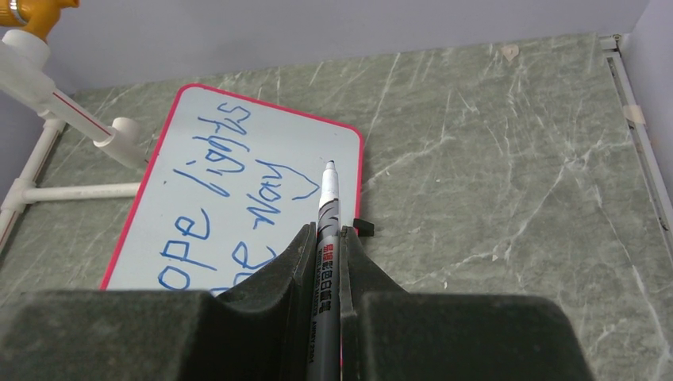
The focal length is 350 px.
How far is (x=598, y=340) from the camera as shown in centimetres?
38.8

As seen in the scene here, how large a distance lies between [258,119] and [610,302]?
509 millimetres

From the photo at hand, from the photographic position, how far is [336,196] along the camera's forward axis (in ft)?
0.534

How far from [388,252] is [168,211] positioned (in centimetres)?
29.0

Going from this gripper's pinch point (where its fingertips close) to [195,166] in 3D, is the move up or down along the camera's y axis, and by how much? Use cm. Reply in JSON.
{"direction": "up", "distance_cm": 4.8}

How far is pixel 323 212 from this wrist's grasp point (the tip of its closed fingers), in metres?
0.010

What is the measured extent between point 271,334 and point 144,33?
2.577 ft

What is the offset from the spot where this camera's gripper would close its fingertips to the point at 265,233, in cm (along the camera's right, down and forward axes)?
(-9.2, 3.8, 28.6)

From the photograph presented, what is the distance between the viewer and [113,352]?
3.1cm

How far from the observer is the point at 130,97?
77.0 cm

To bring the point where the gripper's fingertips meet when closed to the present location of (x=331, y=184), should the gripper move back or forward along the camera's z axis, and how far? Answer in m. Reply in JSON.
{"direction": "forward", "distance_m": 0.020}

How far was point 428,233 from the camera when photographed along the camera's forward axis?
485 mm

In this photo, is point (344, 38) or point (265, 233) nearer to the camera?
point (265, 233)

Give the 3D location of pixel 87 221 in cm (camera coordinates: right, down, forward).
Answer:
(-47.8, 6.0, 63.9)

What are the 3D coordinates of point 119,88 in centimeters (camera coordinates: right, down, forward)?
(-51.9, -23.3, 79.3)

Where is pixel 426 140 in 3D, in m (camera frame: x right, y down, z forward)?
(0.134, -0.078, 0.552)

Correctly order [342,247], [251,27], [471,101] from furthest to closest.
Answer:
1. [251,27]
2. [471,101]
3. [342,247]

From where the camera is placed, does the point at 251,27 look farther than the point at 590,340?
Yes

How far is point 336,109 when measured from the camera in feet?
2.033

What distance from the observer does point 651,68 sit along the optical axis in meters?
0.507

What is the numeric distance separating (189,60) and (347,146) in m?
0.426

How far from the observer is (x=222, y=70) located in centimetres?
73.1

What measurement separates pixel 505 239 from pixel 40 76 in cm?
58.6

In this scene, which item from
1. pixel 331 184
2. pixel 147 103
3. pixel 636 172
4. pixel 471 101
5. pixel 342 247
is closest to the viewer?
pixel 342 247

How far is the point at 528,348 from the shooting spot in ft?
0.101

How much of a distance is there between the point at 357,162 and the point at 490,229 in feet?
0.695

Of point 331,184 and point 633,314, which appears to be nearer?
point 331,184
